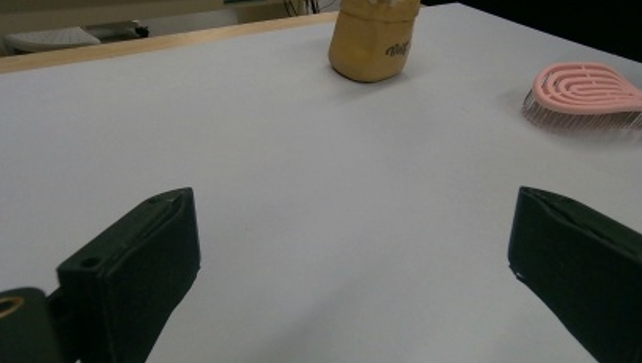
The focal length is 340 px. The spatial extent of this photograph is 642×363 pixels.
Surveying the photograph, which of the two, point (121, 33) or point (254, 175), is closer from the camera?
point (254, 175)

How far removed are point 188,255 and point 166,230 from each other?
0.012 meters

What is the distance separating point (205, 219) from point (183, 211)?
121mm

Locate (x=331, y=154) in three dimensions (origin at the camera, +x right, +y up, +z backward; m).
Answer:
(0.007, 0.020, -0.251)

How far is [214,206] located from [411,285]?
0.390 feet

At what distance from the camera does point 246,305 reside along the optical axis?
15.8 cm

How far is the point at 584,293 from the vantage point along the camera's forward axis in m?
0.070

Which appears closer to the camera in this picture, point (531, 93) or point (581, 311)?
point (581, 311)

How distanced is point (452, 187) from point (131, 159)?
0.718 ft

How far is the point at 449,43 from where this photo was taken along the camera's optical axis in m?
0.462

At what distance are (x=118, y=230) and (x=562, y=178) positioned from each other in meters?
0.293

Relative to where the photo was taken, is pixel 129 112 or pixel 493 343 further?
pixel 129 112

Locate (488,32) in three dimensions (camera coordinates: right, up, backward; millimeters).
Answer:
(256, 229, -520)

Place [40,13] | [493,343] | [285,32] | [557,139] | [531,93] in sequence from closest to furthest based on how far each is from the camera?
[493,343]
[557,139]
[531,93]
[285,32]
[40,13]

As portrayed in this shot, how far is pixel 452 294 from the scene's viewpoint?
17.3 cm

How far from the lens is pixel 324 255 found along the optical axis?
0.184 metres

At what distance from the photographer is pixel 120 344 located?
0.197 feet

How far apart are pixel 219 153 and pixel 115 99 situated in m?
0.116

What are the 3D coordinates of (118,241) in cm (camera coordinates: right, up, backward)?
(-3.8, -1.1, -6.3)

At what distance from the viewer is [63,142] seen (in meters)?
0.233

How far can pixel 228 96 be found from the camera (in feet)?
0.983

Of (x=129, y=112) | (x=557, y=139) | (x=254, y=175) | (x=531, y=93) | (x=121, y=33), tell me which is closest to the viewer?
(x=254, y=175)

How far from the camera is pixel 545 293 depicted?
8.0cm
